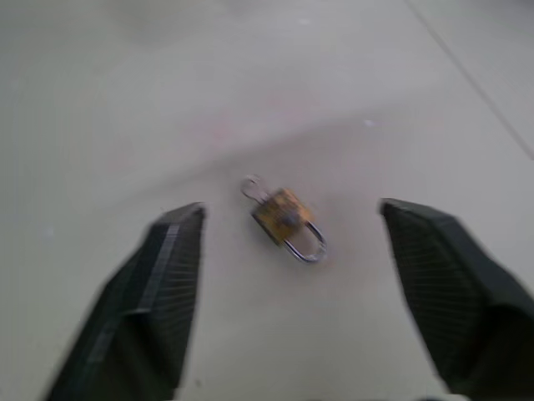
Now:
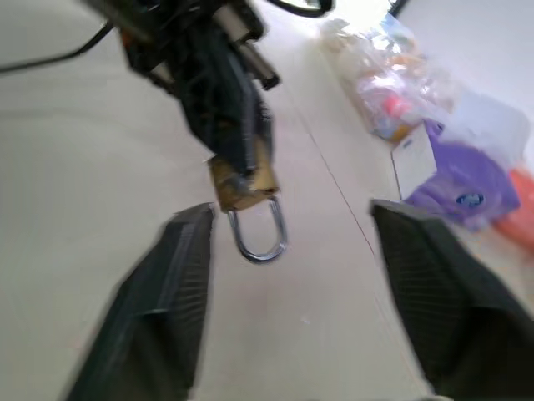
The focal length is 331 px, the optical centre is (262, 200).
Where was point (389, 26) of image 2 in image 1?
out of view
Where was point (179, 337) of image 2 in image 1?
on the gripper
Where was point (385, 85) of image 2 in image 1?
out of view
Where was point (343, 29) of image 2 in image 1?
out of view
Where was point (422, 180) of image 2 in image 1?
out of view
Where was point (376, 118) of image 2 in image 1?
out of view
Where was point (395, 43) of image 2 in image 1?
out of view
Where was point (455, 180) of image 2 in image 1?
out of view
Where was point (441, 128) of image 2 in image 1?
out of view
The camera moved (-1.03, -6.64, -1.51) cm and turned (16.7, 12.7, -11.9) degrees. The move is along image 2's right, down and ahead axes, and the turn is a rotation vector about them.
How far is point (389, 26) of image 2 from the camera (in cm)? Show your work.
Same point in image 1: out of view, so can't triangulate
Depth by eye: about 55.4 cm
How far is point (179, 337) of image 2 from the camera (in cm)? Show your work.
Same point in image 1: it moves with the camera, so can't triangulate
Depth by eye: about 6.4 cm
